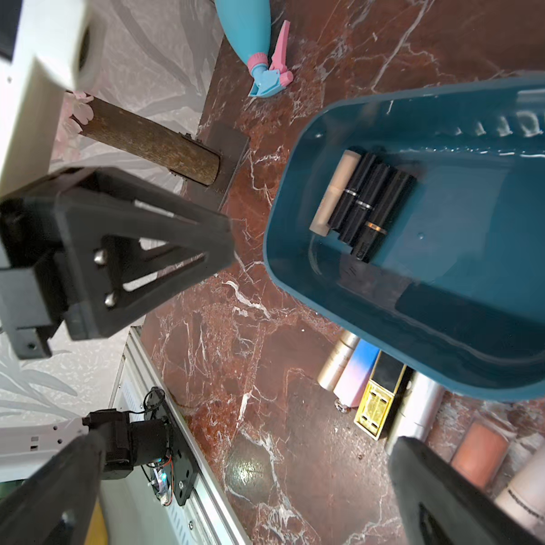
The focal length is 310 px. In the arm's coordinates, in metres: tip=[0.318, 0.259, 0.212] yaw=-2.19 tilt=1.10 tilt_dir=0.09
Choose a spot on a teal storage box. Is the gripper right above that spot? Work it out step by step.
Teal storage box: at (497, 288)
Where the gripper would land: (471, 406)
Error right in the picture ≈ 0.028 m
Error up in the picture ≈ 0.074 m
Picture right, in the arm's axes = (cos(yaw), sin(yaw)) = (cos(-2.19), sin(-2.19)) = (-0.580, -0.814)
Picture up, in the arm's axes = (-sin(yaw), cos(yaw)) = (0.814, -0.580)
Move = error right × picture right + error up × picture up = 0.028 × (-0.580, -0.814) + 0.074 × (0.814, -0.580) = (0.044, -0.066) m
Target = tip + move = (0.318, 0.259) + (0.044, -0.066) = (0.362, 0.193) m
Distance to move = √(0.044² + (-0.066)²) = 0.079 m
Lined up (within 0.02 m)? 0.079 ≥ 0.02, so no
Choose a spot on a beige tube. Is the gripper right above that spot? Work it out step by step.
Beige tube: at (349, 161)
Where the gripper would land: (471, 406)
Error right in the picture ≈ -0.063 m
Error up in the picture ≈ 0.208 m
Picture right, in the arm's axes = (cos(yaw), sin(yaw)) = (cos(-2.19), sin(-2.19)) = (-0.580, -0.814)
Picture up, in the arm's axes = (-sin(yaw), cos(yaw)) = (0.814, -0.580)
Move = error right × picture right + error up × picture up = -0.063 × (-0.580, -0.814) + 0.208 × (0.814, -0.580) = (0.206, -0.069) m
Target = tip + move = (0.318, 0.259) + (0.206, -0.069) = (0.524, 0.190) m
Distance to move = √(0.206² + (-0.069)²) = 0.217 m
Lined up (within 0.02 m)? 0.217 ≥ 0.02, so no
